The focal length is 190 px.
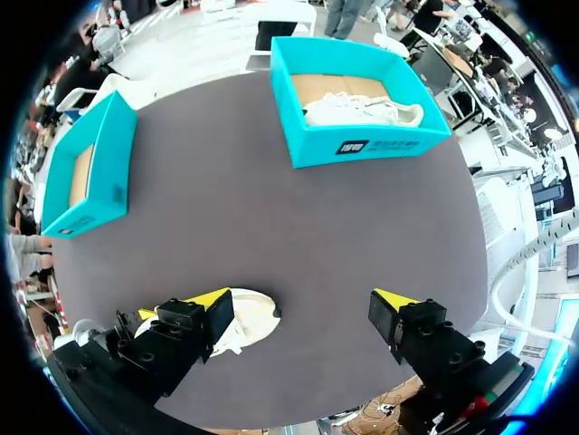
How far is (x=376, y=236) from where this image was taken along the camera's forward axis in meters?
0.391

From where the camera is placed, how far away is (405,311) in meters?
0.071

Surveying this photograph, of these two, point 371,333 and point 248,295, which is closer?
point 248,295

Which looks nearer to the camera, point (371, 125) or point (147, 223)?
point (371, 125)

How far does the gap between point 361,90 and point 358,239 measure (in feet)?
1.423

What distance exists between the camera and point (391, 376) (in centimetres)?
35.2

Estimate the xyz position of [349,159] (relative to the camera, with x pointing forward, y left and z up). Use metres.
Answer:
(0.391, -0.102, 0.137)

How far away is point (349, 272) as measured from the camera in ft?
1.219

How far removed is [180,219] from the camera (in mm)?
329

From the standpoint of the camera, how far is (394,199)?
41.2cm

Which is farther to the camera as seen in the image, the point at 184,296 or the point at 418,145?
the point at 418,145

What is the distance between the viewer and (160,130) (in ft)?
1.114

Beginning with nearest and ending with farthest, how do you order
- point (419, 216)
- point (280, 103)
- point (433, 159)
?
point (280, 103), point (419, 216), point (433, 159)

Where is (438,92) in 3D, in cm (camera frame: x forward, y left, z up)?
(84.6, -95.6, 91.7)

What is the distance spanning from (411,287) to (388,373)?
0.251 meters

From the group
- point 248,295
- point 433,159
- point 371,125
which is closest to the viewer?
point 371,125

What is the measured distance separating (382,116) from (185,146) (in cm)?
43.2

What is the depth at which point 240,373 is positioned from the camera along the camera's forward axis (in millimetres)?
304

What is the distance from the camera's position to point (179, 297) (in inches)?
12.12

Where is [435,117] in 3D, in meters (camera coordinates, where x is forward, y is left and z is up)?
(0.338, -0.335, 0.266)

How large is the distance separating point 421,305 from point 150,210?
0.463 meters

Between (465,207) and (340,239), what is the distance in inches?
19.03

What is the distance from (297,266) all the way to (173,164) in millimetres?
350
